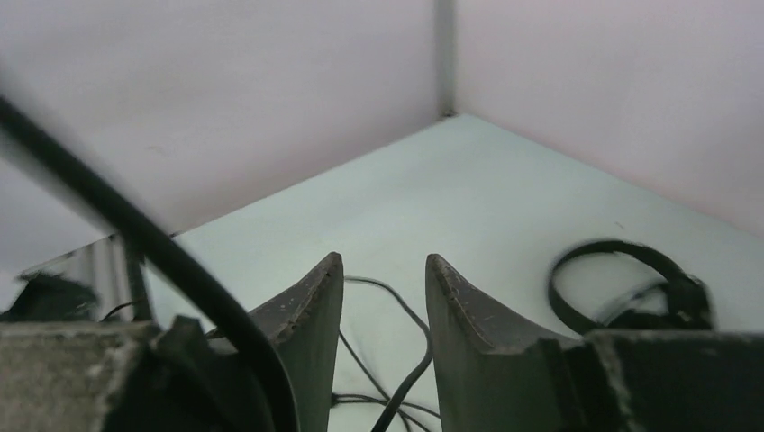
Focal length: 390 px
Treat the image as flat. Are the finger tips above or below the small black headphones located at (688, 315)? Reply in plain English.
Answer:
The finger tips appear above the small black headphones located at (688, 315) in the image.
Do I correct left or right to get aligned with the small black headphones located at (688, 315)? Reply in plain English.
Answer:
Relative to the end effector, the small black headphones located at (688, 315) falls on the right.
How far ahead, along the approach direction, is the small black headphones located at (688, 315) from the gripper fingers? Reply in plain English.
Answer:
The forward offset of the small black headphones located at (688, 315) from the gripper's fingertips along the gripper's pointing direction is 7.9 centimeters.
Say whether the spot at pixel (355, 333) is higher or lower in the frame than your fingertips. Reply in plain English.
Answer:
The spot at pixel (355, 333) is lower in the frame.
